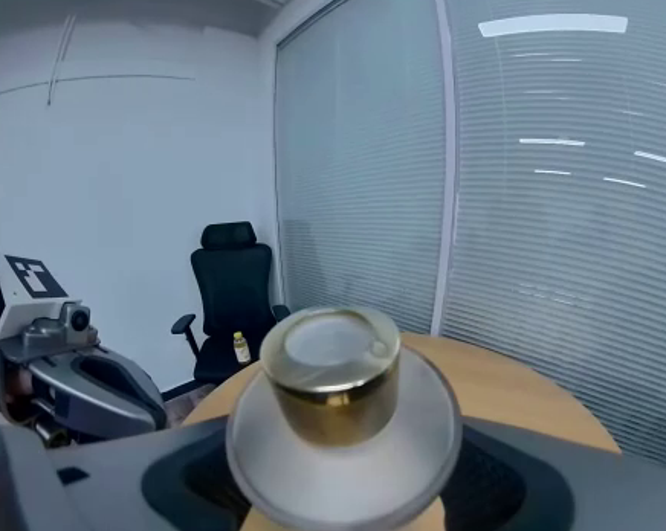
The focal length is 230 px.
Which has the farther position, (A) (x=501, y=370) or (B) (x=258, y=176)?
(B) (x=258, y=176)

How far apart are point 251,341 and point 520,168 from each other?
1495 millimetres

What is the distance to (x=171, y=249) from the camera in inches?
51.07

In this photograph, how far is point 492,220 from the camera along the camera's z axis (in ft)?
2.066

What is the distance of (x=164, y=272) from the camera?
4.202ft

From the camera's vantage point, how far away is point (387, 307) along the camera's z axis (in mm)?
973

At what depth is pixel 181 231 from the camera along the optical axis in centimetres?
132.0

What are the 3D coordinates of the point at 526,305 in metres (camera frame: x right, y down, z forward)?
(0.600, 0.108, 0.574)

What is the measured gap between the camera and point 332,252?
117.0 cm

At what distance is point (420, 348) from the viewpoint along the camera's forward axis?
69.9cm

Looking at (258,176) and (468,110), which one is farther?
(258,176)

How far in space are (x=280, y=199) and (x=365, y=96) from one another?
768 millimetres

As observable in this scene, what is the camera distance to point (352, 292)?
1.114 m

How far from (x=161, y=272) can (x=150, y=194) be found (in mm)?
470

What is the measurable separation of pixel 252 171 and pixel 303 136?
0.535 metres

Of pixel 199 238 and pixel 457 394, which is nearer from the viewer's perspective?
pixel 457 394

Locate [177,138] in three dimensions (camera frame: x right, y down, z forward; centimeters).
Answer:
(-93.9, -79.8, 121.5)

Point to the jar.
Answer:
(339, 424)
